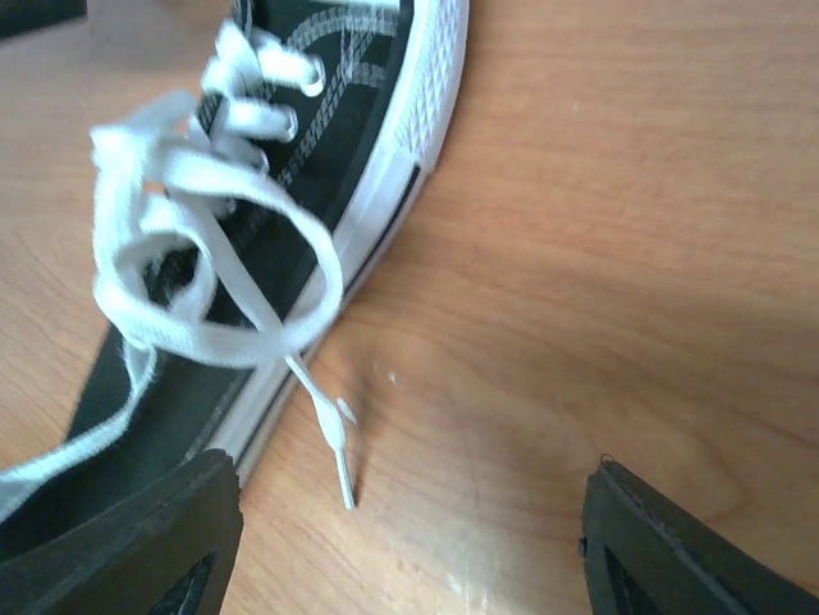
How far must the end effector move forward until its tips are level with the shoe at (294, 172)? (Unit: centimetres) 8.1 cm in the pointing direction.
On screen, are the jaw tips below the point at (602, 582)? No.
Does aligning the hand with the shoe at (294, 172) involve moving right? no
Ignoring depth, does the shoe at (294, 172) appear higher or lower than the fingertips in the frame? The shoe at (294, 172) is higher in the frame.
